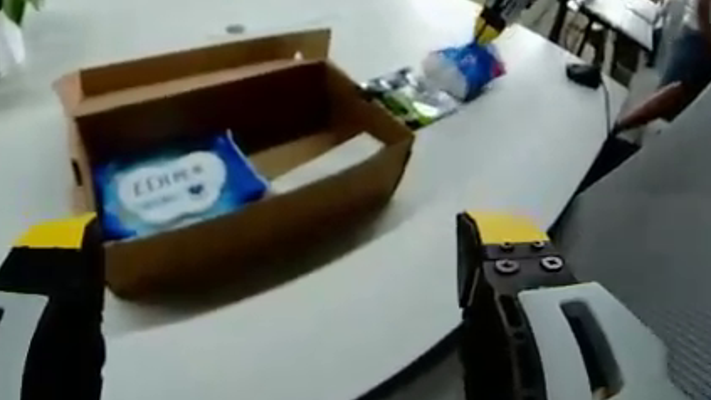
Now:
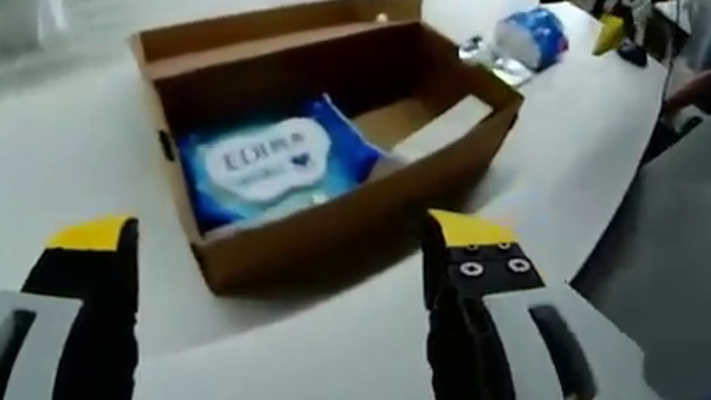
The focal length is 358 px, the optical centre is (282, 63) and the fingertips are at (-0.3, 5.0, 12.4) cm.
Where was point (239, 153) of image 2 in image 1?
[145, 182]
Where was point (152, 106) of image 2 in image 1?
[71, 140]
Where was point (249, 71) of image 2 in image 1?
[160, 109]
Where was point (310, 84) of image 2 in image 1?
[218, 120]
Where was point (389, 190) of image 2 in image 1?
[256, 218]
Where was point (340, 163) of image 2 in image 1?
[231, 193]
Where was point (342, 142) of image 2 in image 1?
[235, 174]
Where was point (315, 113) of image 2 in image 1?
[217, 147]
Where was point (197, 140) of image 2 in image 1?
[115, 168]
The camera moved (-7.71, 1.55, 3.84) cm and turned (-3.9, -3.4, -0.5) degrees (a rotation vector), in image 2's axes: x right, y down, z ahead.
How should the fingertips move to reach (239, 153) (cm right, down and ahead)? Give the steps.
Same point in image 1: (145, 182)
Lens distortion: too large to triangulate
Estimated depth ≈ 29.7 cm
Right of the camera ≈ -3.6 cm
Down from the camera ≈ 7.7 cm
Offset = (right, down, depth) − fingertips = (-3.6, 7.7, 29.7) − (-0.3, 5.0, 12.4) = (-3.3, 2.7, 17.3) cm
Would closing now pinch that exact spot? no
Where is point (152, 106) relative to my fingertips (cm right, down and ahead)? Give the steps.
Same point in image 1: (71, 140)
Lens distortion: too large to triangulate
Estimated depth ≈ 26.6 cm
Right of the camera ≈ -10.2 cm
Down from the camera ≈ 3.4 cm
Offset = (right, down, depth) − fingertips = (-10.2, 3.4, 26.6) − (-0.3, 5.0, 12.4) = (-9.9, -1.6, 14.2) cm
Would closing now pinch that exact spot? no
